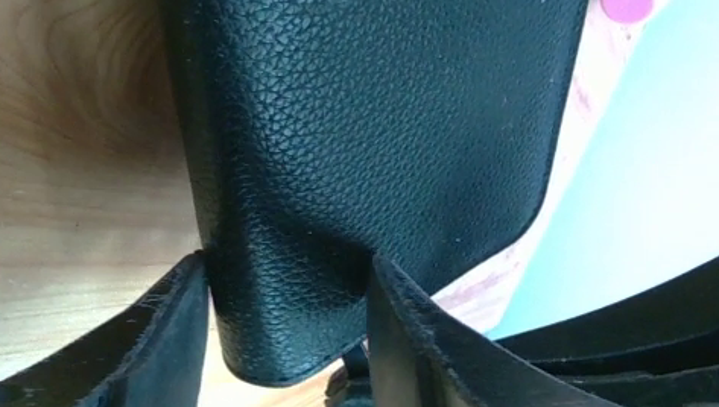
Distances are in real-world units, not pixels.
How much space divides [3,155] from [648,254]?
2.487 ft

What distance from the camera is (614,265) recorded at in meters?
0.776

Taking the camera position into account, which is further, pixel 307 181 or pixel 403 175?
pixel 403 175

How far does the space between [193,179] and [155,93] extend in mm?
28

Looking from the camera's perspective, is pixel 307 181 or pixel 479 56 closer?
pixel 307 181

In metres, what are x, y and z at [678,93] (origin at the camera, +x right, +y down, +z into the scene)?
(0.348, -0.122, 0.755)

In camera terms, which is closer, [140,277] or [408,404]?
[408,404]

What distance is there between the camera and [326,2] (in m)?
0.115

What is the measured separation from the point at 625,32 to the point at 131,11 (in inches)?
24.27

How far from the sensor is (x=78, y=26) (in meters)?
0.114

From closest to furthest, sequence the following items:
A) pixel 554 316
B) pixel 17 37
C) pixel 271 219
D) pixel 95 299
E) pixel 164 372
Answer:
pixel 164 372, pixel 17 37, pixel 271 219, pixel 95 299, pixel 554 316

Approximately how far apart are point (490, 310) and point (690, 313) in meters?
0.535

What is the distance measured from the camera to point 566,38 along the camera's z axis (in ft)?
0.607

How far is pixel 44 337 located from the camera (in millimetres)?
142

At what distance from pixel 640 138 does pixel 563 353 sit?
0.649 meters

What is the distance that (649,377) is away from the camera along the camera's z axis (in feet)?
0.574

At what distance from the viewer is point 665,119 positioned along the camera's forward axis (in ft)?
2.491

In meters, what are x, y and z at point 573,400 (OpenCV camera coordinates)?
(0.024, 0.022, 0.077)

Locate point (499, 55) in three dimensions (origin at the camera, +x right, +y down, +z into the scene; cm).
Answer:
(3.4, -3.6, 16.4)

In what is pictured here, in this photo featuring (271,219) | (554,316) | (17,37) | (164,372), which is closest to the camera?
(164,372)

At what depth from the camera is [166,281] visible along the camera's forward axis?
0.397ft

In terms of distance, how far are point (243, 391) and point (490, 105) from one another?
0.487 feet

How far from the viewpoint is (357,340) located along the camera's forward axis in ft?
0.542
